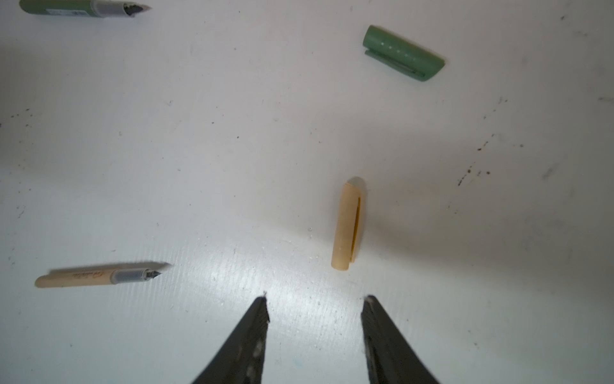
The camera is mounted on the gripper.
After spinning the image half a turn, is the tan pen seen at x=97, y=276 on the left-hand side?
no
If the wrist camera were remounted upside down, on which side of the tan pen seen at x=97, y=276 would the gripper show up in its photos, right or left?
left
